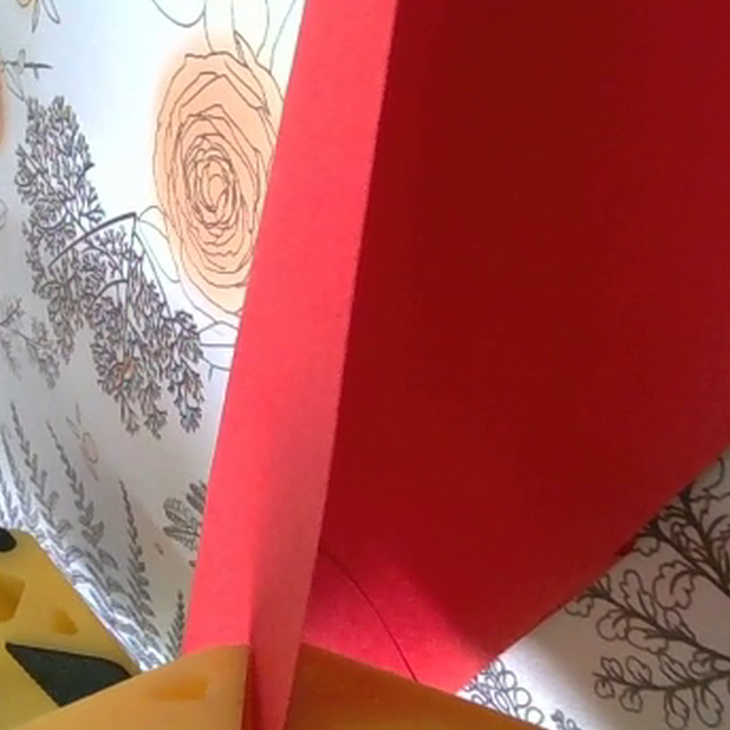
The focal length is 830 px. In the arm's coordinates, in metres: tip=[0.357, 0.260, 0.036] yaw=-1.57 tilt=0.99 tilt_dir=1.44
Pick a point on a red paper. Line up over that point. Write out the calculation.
Red paper: pixel (597, 164)
Spot straight below the gripper: (350, 636)
Error right in the picture ≈ 0.021 m
Error up in the picture ≈ 0.057 m
Picture right, in the arm's axes = (cos(yaw), sin(yaw)) = (cos(-1.57), sin(-1.57)) = (0.001, -1.000)
Picture up, in the arm's axes = (-sin(yaw), cos(yaw)) = (1.000, 0.001)
Move = error right × picture right + error up × picture up = 0.021 × (0.001, -1.000) + 0.057 × (1.000, 0.001) = (0.057, -0.021) m
Target = tip + move = (0.357, 0.260) + (0.057, -0.021) = (0.414, 0.239) m
Distance to move = √(0.057² + (-0.021)²) = 0.061 m
Lined up before moving (within 0.02 m)? 0.061 ≥ 0.02, so no
